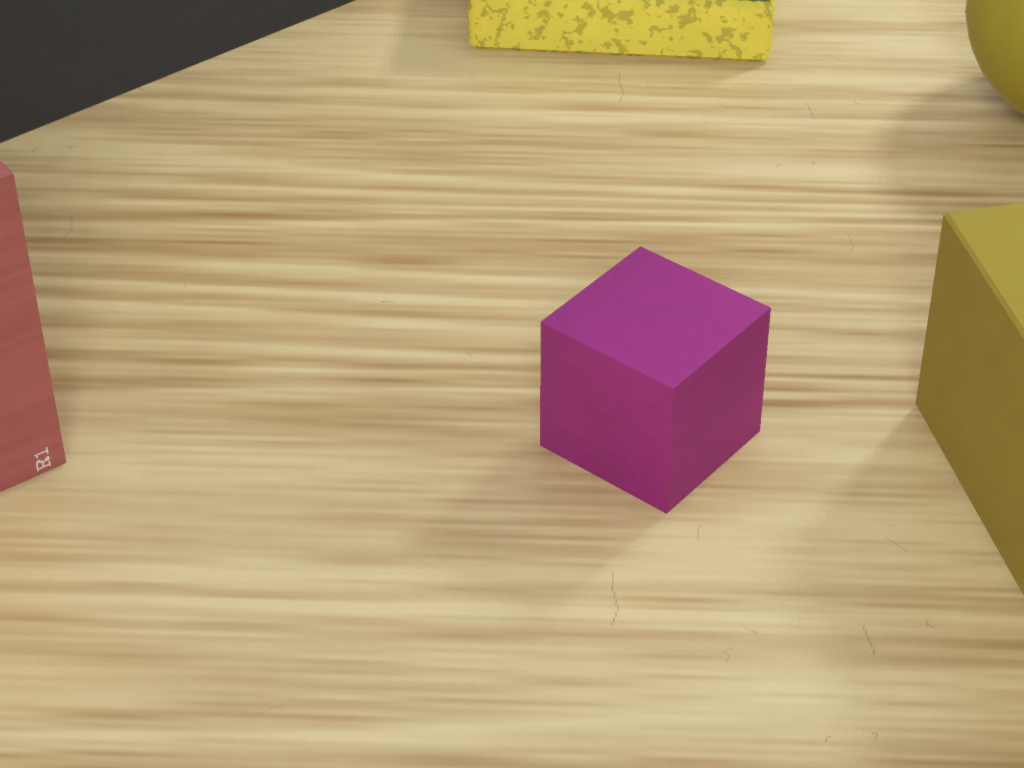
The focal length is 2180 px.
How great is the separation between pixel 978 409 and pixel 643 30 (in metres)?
0.193

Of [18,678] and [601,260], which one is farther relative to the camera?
[601,260]

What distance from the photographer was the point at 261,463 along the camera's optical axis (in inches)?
19.28

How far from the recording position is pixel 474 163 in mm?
581

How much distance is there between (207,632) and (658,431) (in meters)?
0.103

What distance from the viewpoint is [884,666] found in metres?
0.442

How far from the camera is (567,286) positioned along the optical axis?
54.0cm

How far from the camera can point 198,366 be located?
20.33 inches

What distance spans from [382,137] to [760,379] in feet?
0.504

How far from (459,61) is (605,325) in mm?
174

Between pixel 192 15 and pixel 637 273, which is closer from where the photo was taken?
pixel 637 273

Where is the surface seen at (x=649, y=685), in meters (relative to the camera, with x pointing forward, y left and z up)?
(0.438, -0.028, -0.060)

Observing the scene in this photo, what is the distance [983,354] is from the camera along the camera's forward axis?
0.458 m

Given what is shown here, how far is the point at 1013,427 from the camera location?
0.448 metres

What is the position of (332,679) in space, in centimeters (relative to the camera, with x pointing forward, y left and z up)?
(44.0, 3.6, -6.0)

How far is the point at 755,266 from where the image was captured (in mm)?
545

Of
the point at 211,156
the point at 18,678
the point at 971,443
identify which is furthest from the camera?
the point at 211,156
